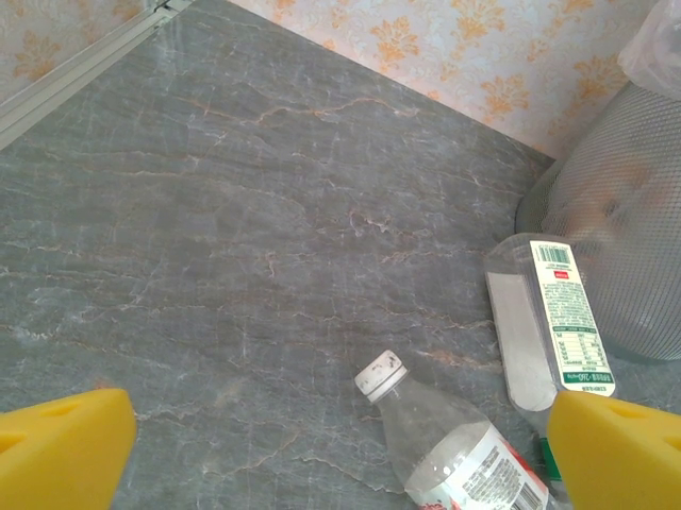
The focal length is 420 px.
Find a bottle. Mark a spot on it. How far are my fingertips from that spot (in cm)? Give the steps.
Where the fingertips would meet: pixel (340, 410), depth ~ 9.4 cm
Bottle: pixel (452, 461), depth ~ 23.0 cm
Forward = object depth - fingertip depth = 23.0 - 9.4 = 13.6 cm
Right of the fingertips ~ 6.4 cm
Down from the fingertips ~ 7.9 cm
Distance = sqrt(forward**2 + right**2 + down**2) = sqrt(13.6**2 + 6.4**2 + 7.9**2) = 17.0 cm
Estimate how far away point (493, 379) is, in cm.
33.0
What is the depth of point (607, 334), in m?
0.358
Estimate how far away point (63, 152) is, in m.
0.333
